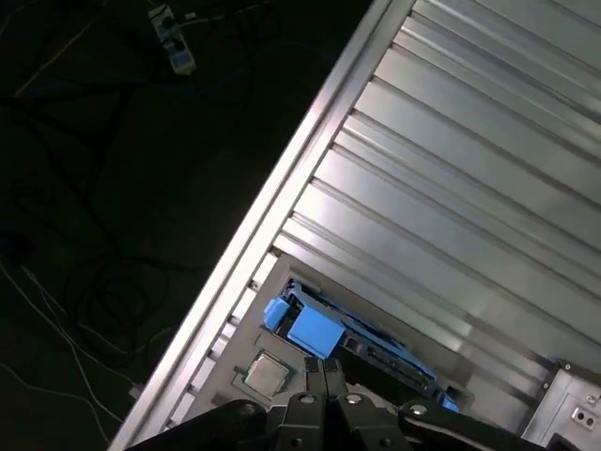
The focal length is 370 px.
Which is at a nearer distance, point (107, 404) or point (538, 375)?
point (538, 375)

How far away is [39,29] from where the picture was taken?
121.0 centimetres

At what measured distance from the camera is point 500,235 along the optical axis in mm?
366

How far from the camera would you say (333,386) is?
13.0 cm

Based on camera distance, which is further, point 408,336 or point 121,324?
point 121,324

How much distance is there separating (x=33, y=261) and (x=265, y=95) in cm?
93.9

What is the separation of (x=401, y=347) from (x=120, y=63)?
4.237ft

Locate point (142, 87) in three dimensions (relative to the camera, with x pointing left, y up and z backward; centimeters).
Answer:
(52.0, 46.9, -121.2)

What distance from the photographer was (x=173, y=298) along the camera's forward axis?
3.938 feet

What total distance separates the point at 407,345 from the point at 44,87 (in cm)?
139.1

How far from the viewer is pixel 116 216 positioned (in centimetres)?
120.5

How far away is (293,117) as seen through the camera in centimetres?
122.0

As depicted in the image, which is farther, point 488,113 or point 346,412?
point 488,113

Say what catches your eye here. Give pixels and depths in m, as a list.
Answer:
- chip (265, 373): 0.342 m

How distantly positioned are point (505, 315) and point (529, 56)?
0.261m

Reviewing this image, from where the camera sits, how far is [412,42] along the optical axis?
37.3 centimetres

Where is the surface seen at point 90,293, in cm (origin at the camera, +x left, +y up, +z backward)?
(68.7, -20.7, -120.5)

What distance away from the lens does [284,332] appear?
21.1cm
